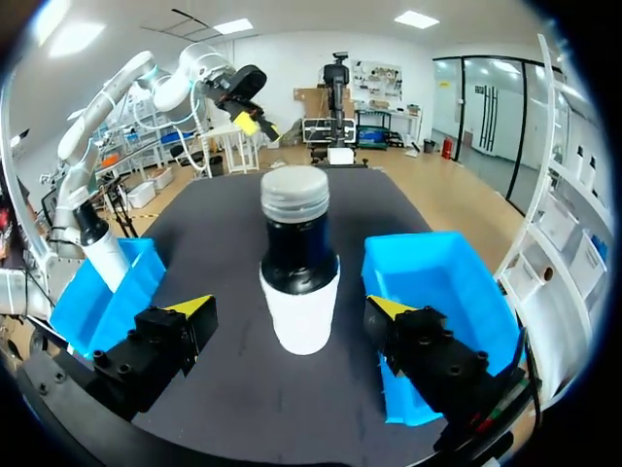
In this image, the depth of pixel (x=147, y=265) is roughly 25.9 cm.
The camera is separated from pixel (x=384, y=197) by 49.6 cm.
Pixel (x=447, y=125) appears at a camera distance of 318.6 cm.
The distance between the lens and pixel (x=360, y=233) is 38.3 cm.
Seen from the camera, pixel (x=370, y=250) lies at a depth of 24.9 cm.
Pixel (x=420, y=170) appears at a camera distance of 264.1 cm.
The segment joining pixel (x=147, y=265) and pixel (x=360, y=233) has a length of 38.2 cm.
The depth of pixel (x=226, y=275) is 31.3 cm.
